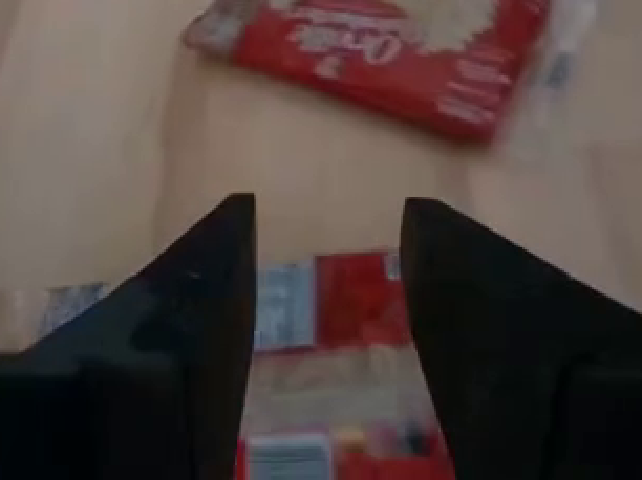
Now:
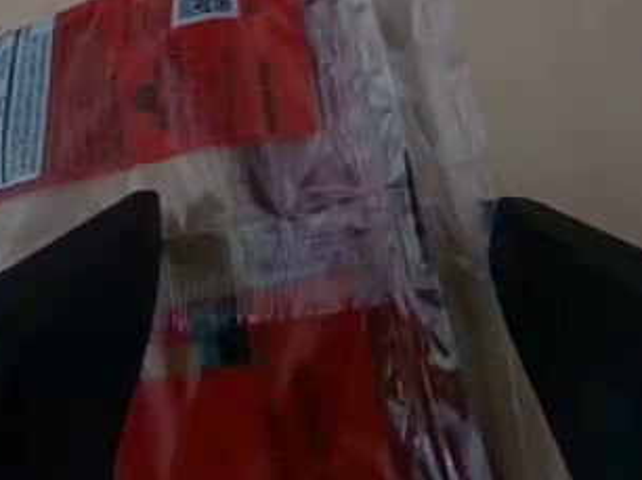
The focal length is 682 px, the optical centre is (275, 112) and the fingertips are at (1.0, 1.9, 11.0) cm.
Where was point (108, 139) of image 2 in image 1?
[355, 329]
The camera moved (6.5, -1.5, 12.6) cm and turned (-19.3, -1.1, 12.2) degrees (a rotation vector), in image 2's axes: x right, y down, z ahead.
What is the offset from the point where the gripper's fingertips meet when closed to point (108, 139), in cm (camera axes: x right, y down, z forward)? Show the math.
Same point in image 1: (355, 329)
Lens distortion: small
Corrected for the turn = (355, 329) rotated by (19.3, 1.1, -12.2) degrees = (383, 72)
Shift in x = 383 - 108 = 275 px
Pixels from centre = 383 - 275 = 108 px
Depth = (focal length * move right - pixels from centre * move ahead) / shift = (682 * 6.5 - 108 * 12.6) / 275 = (4433 - 1360.8) / 275 = 3072.2 / 275 = 11.2 cm
Right of the camera = (x - centre x) * depth / focal length = (108 - 275) * 11.2 / 682 = -2.7 cm
Down from the camera = (y - centre y) * depth / focal length = (139 - 112) * 11.2 / 682 = 0.4 cm
From the fingertips = (right, down, depth) - fingertips = (-2.7, 0.4, 11.2) - (1.0, 1.9, 11.0) = (-3.7, -1.5, 0.2) cm
Between the fingers? maybe
